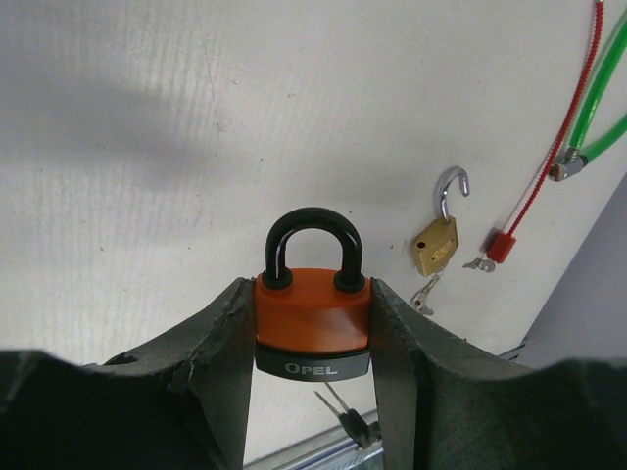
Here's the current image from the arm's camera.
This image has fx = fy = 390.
Tell me how far into the scene the spot at pixel (464, 47) sits, measured from the camera.
=> In camera coordinates, the spot at pixel (464, 47) has a depth of 259 millimeters.
Tell me how far into the scene the spot at pixel (348, 135) sits, measured from the camera.
=> In camera coordinates, the spot at pixel (348, 135) has a depth of 239 millimeters.
Tell me how far into the scene the spot at pixel (52, 105) sits, measured from the camera.
=> In camera coordinates, the spot at pixel (52, 105) has a depth of 147 millimeters.
Tell me how far into the scene the spot at pixel (450, 73) sits, measured from the camera.
=> In camera coordinates, the spot at pixel (450, 73) has a depth of 264 millimeters.
Tell me how far into the scene the spot at pixel (350, 366) sits, measured from the camera.
=> In camera coordinates, the spot at pixel (350, 366) has a depth of 132 millimeters.
Tell me how far into the scene the spot at pixel (95, 98) sits, measured from the camera.
=> In camera coordinates, the spot at pixel (95, 98) has a depth of 154 millimeters.
How far off is the spot at pixel (534, 167) from whoever took this picture?
=> The camera is separated from the spot at pixel (534, 167) by 405 millimeters.
